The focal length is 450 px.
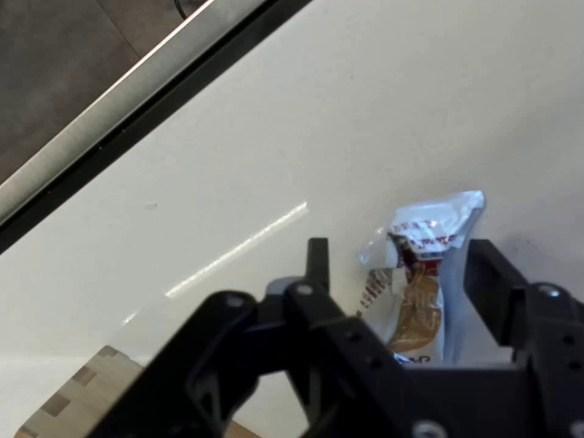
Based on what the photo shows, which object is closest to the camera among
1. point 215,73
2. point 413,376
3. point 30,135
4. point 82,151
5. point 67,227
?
point 413,376

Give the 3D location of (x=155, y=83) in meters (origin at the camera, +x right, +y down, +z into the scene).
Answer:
(-0.069, -0.069, 0.229)

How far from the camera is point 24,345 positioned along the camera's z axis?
0.250 meters

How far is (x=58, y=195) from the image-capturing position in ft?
0.848

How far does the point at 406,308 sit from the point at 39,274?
184 mm

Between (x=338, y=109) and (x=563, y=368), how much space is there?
13.0 cm

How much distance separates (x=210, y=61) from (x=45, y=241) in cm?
12.1

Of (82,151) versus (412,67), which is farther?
(82,151)

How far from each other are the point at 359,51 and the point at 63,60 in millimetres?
1067

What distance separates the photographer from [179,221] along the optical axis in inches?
8.35

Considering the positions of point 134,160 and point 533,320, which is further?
point 134,160

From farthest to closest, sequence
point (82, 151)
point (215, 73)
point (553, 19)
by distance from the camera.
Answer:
point (82, 151)
point (215, 73)
point (553, 19)

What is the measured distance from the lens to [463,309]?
0.628 ft

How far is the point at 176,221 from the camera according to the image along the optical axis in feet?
0.697

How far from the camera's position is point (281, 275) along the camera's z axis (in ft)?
0.694

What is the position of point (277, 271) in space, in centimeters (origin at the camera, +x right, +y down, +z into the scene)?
(-0.7, 2.5, 21.1)

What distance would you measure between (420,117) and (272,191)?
0.071 metres

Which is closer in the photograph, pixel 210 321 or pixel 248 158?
pixel 210 321

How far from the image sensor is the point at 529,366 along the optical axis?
9.6 cm

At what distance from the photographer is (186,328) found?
107mm

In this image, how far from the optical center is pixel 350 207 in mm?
196

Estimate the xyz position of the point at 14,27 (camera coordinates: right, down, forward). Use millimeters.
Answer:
(-620, -431, 1039)

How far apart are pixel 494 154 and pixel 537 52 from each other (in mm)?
41
